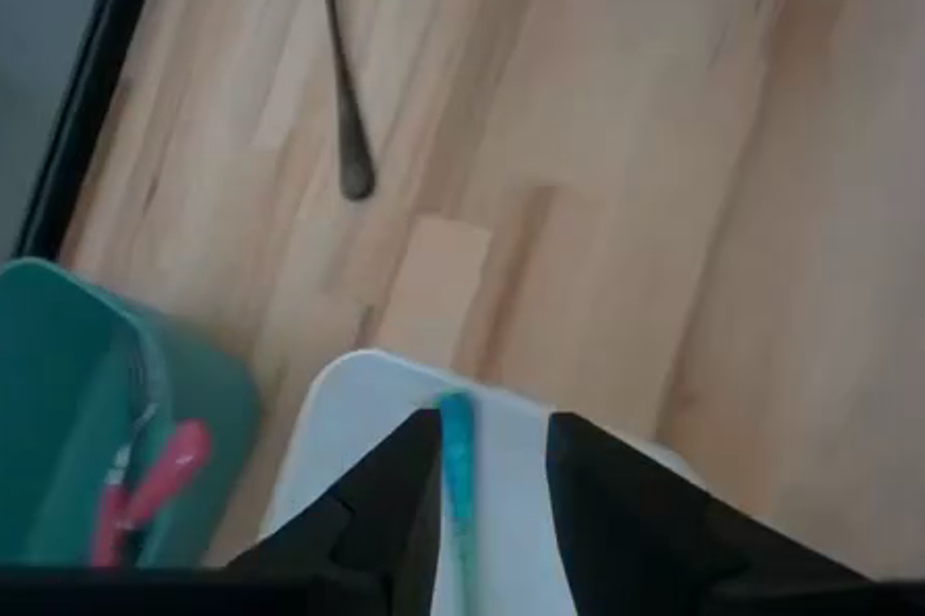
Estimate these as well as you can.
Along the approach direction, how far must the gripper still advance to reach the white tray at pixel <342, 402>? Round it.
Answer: 0.13 meters or so.
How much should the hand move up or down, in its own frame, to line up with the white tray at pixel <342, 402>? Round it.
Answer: Shift 0.05 meters down.
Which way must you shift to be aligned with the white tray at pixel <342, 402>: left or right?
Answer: Pretty sure it's left.
